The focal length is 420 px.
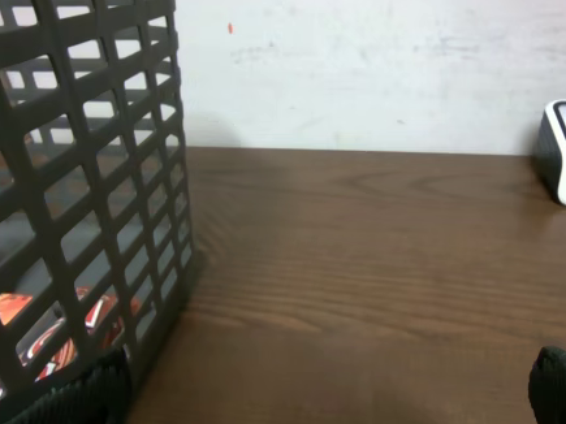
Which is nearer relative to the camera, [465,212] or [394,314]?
[394,314]

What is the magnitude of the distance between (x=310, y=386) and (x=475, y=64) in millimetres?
441

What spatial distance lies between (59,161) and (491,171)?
50.4 cm

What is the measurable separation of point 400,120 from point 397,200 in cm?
14.3

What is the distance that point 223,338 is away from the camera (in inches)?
12.76

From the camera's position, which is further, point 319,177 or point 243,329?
point 319,177

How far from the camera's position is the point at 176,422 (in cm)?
26.9

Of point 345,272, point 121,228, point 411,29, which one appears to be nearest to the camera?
point 121,228

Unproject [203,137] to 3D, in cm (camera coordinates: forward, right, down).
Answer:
(63.9, -11.5, -11.0)

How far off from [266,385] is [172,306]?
0.098m

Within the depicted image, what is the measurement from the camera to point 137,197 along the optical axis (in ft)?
0.826

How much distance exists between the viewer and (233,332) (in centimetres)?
32.8

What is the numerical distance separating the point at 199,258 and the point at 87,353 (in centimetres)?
19.3

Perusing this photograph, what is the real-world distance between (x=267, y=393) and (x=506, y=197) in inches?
14.18

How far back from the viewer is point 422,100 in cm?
54.7

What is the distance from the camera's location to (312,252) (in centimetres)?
40.7

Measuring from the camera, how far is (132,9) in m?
0.226

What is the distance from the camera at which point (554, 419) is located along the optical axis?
7.9 cm

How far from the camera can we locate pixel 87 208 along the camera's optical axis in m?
0.209

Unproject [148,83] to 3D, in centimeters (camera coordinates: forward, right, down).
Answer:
(25.1, -7.6, -7.3)

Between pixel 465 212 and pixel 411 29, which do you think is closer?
pixel 465 212

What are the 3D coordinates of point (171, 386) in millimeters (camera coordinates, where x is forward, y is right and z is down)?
(292, -75, 119)

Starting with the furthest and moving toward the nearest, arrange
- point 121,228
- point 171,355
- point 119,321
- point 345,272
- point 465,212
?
point 465,212
point 345,272
point 171,355
point 119,321
point 121,228
